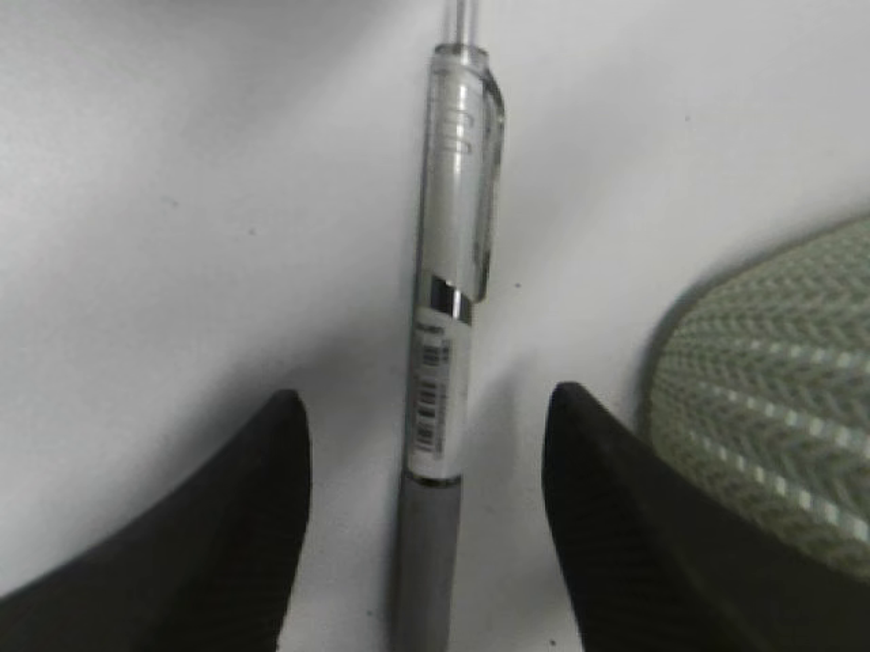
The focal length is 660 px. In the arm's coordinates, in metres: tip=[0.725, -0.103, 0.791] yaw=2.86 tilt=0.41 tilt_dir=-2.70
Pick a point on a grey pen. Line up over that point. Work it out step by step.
Grey pen: pixel (450, 353)
Going straight down, the gripper lands at: (414, 422)
Error right in the picture ≈ 0.008 m
Error up in the picture ≈ 0.014 m
Picture right, in the arm's axes = (cos(yaw), sin(yaw)) = (cos(2.86), sin(2.86)) = (-0.961, 0.278)
Picture up, in the arm's axes = (-sin(yaw), cos(yaw)) = (-0.278, -0.961)
Move = error right × picture right + error up × picture up = 0.008 × (-0.961, 0.278) + 0.014 × (-0.278, -0.961) = (-0.012, -0.011) m
New position = tip + move = (0.725, -0.103) + (-0.012, -0.011) = (0.713, -0.114) m
Length of the move = √((-0.012)² + (-0.011)²) = 0.016 m
Already lined up (within 0.02 m)? 0.016 < 0.02, so yes
